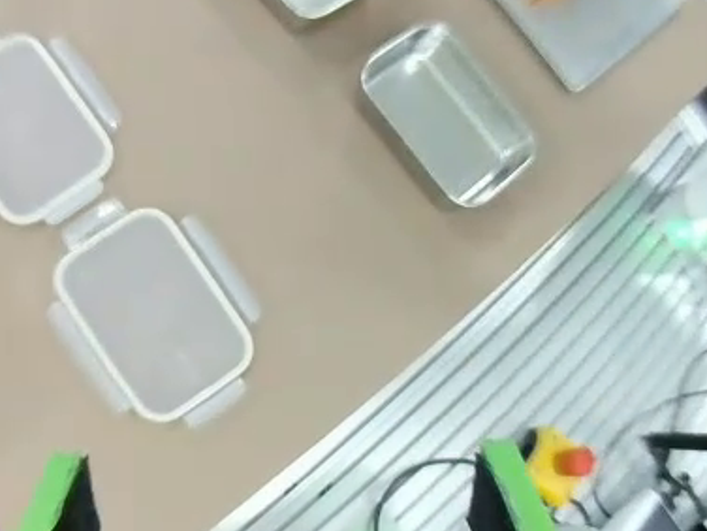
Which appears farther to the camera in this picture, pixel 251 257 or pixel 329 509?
pixel 329 509

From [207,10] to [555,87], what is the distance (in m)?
0.424

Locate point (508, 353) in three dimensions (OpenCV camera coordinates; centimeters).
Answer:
(20.6, 11.4, 88.2)

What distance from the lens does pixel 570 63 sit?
813 millimetres

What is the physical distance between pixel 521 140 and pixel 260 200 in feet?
0.947

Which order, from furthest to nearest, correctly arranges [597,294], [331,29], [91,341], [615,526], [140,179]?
1. [597,294]
2. [615,526]
3. [331,29]
4. [140,179]
5. [91,341]

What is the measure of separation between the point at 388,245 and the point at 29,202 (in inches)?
14.34

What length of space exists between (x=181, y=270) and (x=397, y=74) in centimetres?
32.0

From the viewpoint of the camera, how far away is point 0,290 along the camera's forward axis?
59.1cm

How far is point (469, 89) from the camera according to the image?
2.407ft

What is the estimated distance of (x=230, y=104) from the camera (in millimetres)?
682

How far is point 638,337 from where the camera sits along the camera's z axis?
94.7 cm

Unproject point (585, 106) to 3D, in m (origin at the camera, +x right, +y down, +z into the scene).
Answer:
(0.294, -0.198, 0.809)

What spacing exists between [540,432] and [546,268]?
22.4 cm

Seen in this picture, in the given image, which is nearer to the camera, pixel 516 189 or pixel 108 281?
pixel 108 281

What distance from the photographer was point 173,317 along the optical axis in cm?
63.3

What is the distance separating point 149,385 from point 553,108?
561mm

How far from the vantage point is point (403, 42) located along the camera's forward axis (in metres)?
0.690

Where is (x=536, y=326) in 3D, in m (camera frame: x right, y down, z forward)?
(0.249, 0.081, 0.900)

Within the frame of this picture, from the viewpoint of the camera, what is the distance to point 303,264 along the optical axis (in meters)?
0.676

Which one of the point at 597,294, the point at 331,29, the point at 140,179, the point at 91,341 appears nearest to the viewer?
the point at 91,341

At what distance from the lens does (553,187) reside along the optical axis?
77.4 cm

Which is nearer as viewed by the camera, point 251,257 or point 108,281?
point 108,281
